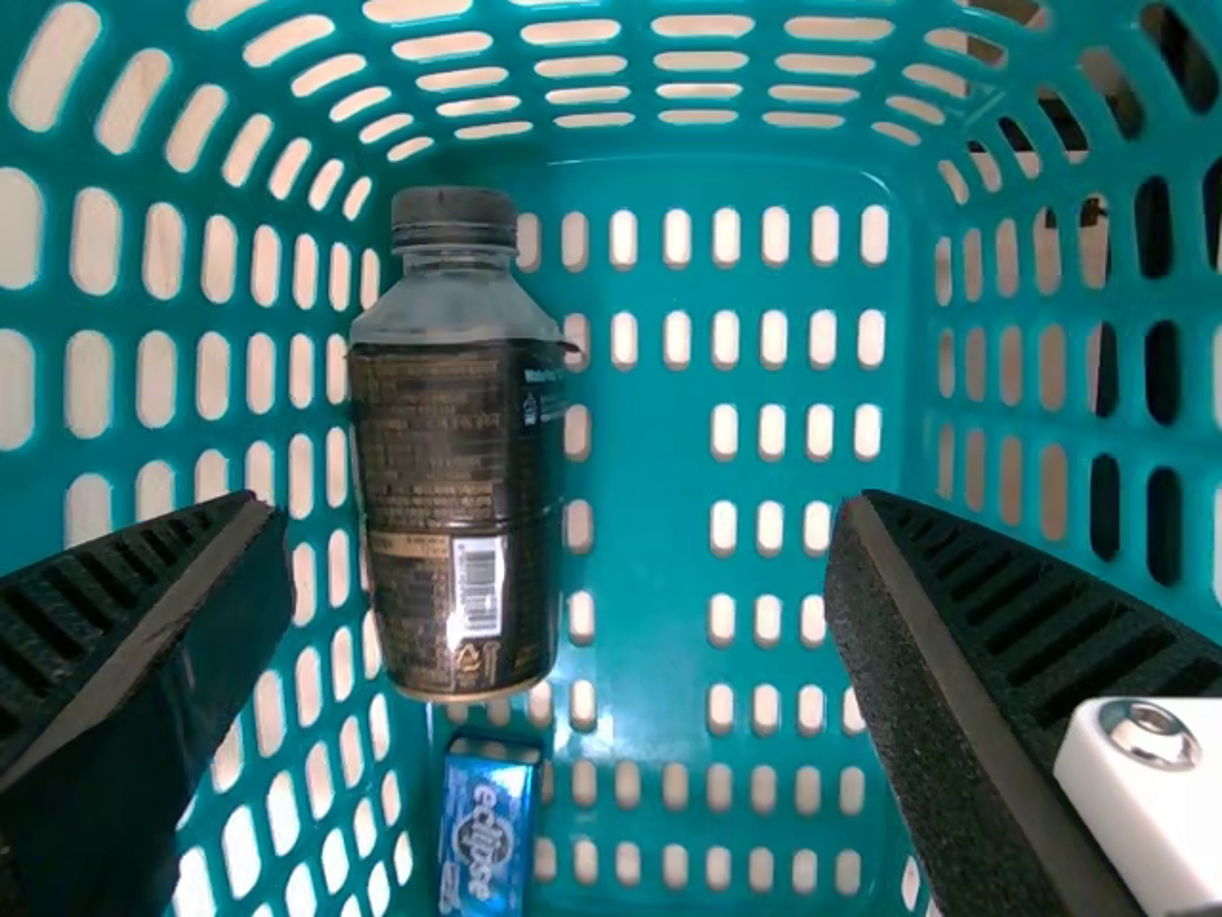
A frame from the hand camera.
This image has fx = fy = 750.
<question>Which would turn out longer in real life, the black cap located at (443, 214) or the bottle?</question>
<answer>the bottle</answer>
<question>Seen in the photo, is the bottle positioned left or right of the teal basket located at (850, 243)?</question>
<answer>left</answer>
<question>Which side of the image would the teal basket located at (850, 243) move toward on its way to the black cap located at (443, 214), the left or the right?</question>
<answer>left</answer>
